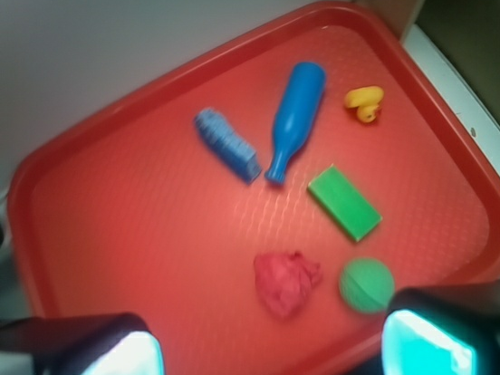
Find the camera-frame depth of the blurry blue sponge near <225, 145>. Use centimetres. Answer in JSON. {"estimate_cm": 26.7}
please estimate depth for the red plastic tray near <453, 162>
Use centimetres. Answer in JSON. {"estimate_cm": 26.9}
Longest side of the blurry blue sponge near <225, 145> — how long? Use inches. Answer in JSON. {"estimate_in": 3.2}
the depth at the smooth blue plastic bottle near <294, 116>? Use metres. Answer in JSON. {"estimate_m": 0.263}
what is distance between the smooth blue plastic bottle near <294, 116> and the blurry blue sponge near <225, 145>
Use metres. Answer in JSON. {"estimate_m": 0.066}
